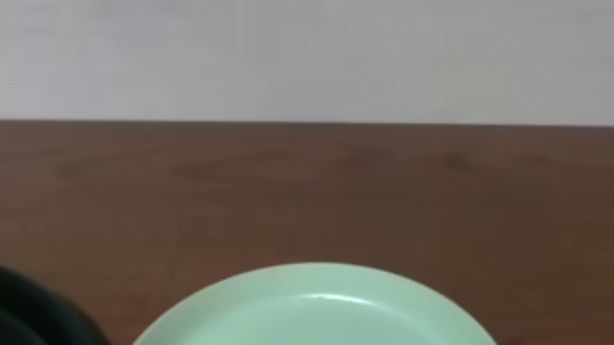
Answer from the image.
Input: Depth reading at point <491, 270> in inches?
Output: approx. 15.8 inches
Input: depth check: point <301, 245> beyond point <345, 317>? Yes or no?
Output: yes
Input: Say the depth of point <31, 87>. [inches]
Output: approx. 24.5 inches
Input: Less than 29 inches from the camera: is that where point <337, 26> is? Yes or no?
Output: yes
